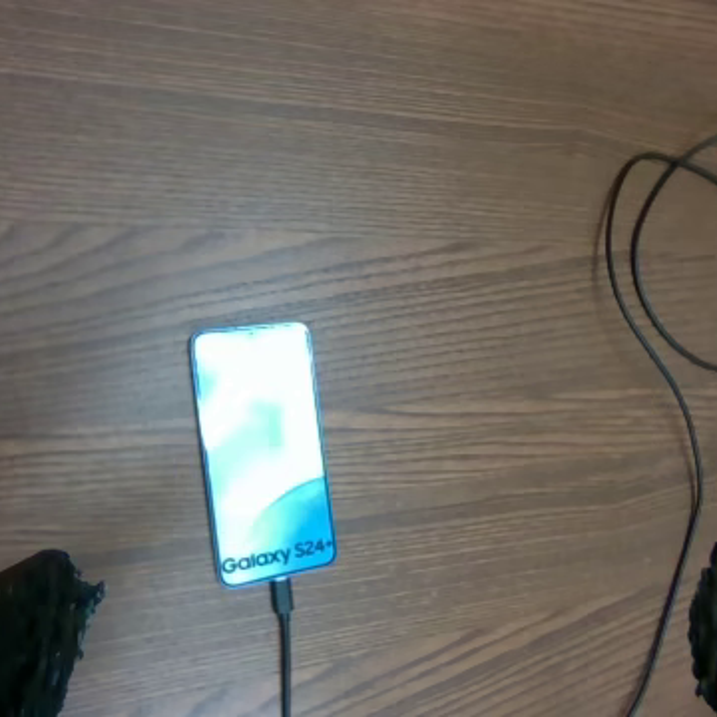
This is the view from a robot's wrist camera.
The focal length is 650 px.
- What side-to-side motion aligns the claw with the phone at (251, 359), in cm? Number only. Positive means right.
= -9.2
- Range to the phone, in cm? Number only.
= 40.8
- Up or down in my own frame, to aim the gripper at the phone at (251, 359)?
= down
